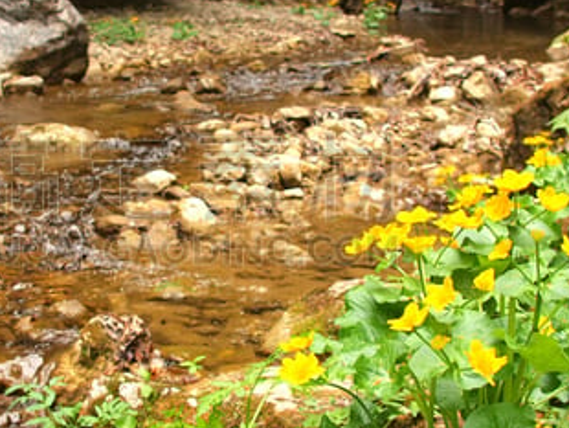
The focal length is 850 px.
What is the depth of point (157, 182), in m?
5.266
